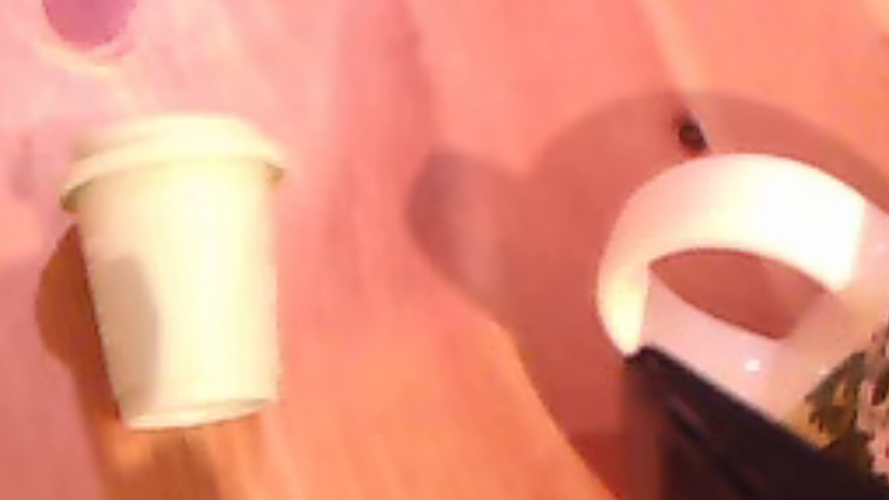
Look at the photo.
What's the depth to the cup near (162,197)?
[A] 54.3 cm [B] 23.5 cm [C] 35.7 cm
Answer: B
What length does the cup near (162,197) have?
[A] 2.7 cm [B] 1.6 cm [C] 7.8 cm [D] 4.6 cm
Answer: D
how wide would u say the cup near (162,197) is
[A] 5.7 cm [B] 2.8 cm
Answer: B
